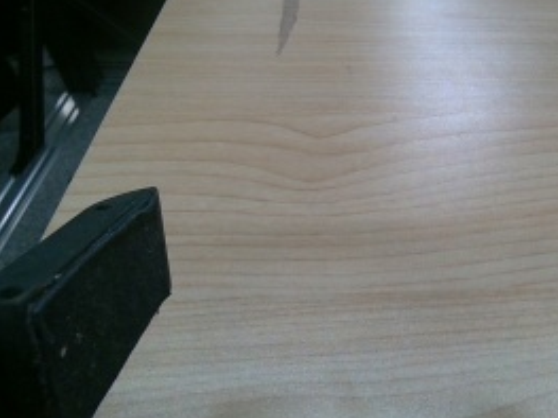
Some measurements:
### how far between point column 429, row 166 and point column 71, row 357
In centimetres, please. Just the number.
13.8

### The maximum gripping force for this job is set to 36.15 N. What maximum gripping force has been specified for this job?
36.15 N

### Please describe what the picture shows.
The picture shows a light wood-grain tabletop with a black gripper finger at the lower left, a small greyish pointed mark near the top, and a dark area beyond the table's edge at the upper left.

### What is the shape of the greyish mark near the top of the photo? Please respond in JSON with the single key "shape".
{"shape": "narrow and tapering to a point"}

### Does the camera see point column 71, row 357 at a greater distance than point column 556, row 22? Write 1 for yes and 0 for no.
0

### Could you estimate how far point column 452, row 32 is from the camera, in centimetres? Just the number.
23.4

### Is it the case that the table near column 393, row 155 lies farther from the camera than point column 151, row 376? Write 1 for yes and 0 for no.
1

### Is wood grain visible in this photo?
Yes, wood grain is visible.

